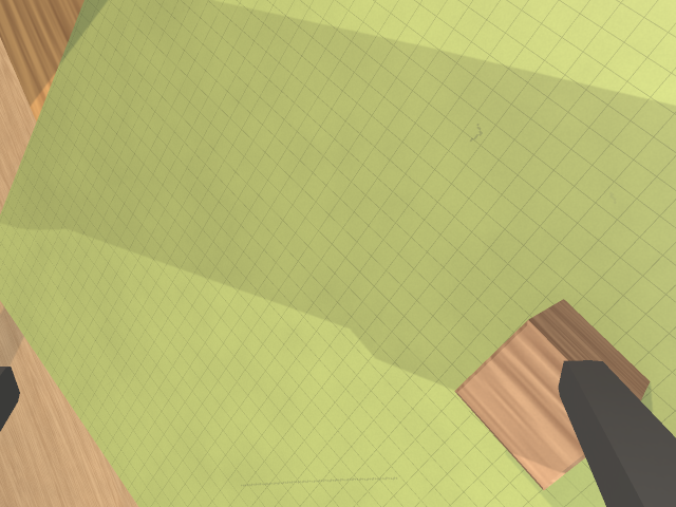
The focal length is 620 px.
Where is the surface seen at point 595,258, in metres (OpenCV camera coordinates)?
(0.083, 0.002, 0.200)

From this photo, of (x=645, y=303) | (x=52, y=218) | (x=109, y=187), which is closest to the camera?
(x=645, y=303)

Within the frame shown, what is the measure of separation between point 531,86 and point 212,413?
20.4 centimetres

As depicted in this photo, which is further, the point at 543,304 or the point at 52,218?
the point at 52,218

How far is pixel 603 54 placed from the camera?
0.194 m

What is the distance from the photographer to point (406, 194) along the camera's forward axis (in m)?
0.234

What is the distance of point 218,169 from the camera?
0.285 meters

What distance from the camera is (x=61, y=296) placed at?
14.07 inches

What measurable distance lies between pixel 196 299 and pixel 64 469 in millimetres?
1764

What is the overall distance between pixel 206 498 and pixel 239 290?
4.21 inches

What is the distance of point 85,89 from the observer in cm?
33.2

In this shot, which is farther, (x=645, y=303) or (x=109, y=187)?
(x=109, y=187)

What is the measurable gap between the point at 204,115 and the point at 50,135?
12.0 centimetres

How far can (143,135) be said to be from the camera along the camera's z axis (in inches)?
12.21

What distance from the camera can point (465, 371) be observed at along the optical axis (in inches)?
8.94

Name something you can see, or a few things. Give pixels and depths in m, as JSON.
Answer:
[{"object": "block", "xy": [531, 390], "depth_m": 0.170}]

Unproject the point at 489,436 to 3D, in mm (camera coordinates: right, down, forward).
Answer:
(54, 66, 224)

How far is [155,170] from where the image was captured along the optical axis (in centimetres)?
30.7
